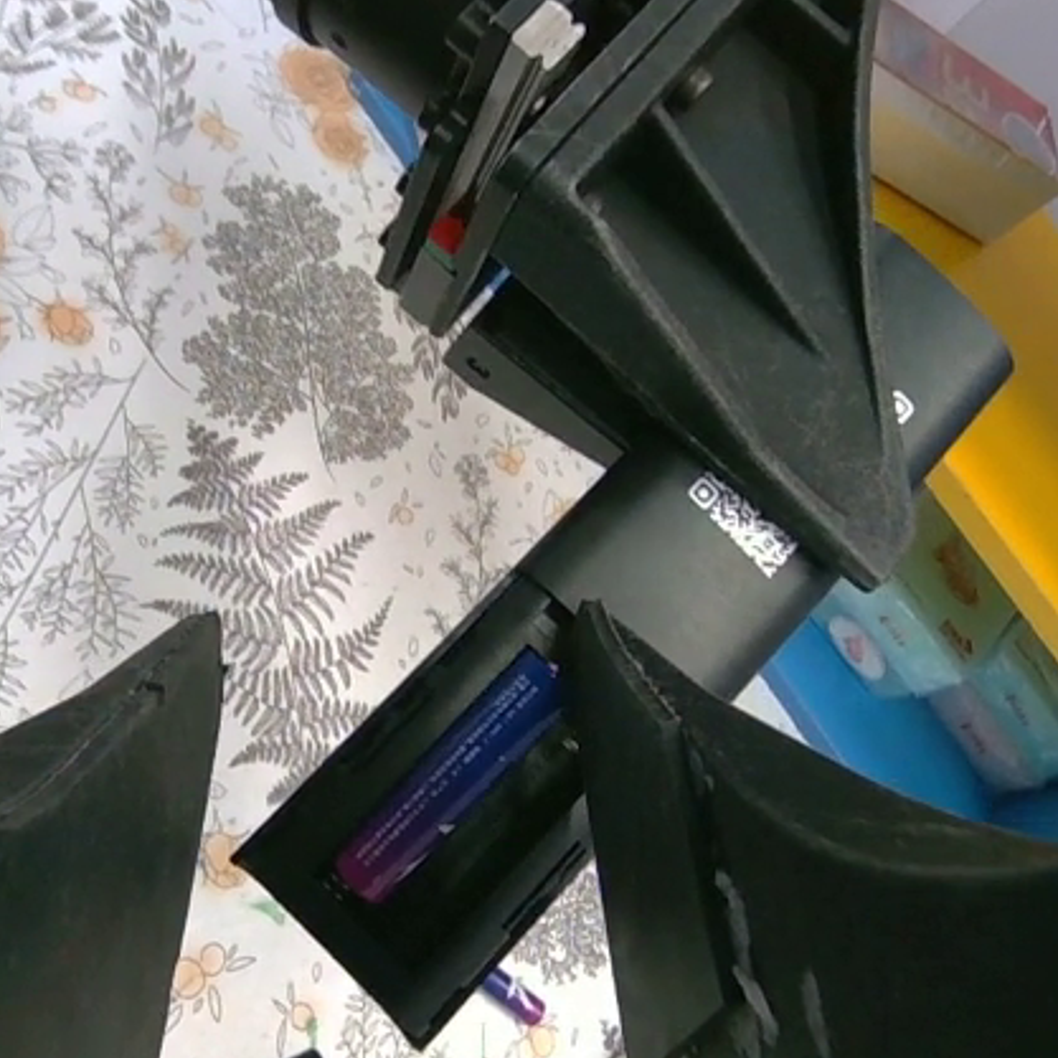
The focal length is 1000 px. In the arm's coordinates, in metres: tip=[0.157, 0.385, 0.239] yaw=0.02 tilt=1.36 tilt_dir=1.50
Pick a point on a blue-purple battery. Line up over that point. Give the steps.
Blue-purple battery: pixel (513, 714)
Where the gripper would land: (138, 845)
Error right in the image ≈ 0.016 m
Error up in the image ≈ -0.011 m, after correcting for the viewing angle (in raw pixels, the point is above the landing spot)
Image right, in the arm's axes = (cos(yaw), sin(yaw)) = (cos(0.02), sin(0.02)) = (1.000, 0.020)
Image up, in the arm's axes = (-sin(yaw), cos(yaw)) = (-0.020, 1.000)
Move = error right · image right + error up · image up = 0.016 · (1.000, 0.020) + (-0.011) · (-0.020, 1.000) = (0.016, -0.011) m
New position = tip + move = (0.157, 0.385) + (0.016, -0.011) = (0.173, 0.374) m
Length of the move = √(0.016² + (-0.011)²) = 0.019 m
Lined up before moving (within 0.02 m)? 0.019 < 0.02, so yes
